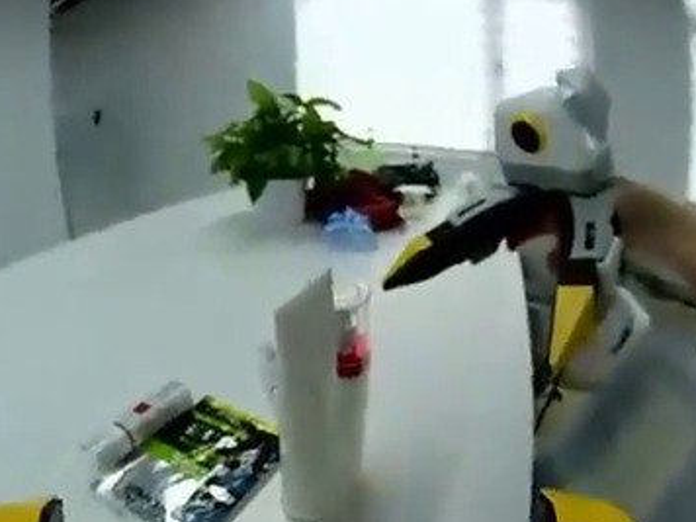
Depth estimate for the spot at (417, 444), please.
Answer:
0.341 metres
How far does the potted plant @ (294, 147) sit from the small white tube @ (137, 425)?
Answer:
0.746 metres
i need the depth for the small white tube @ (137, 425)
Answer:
0.305 metres
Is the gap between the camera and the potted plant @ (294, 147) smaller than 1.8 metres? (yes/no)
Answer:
yes
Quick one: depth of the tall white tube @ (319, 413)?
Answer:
0.199 metres
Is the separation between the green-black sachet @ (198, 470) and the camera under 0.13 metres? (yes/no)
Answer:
no
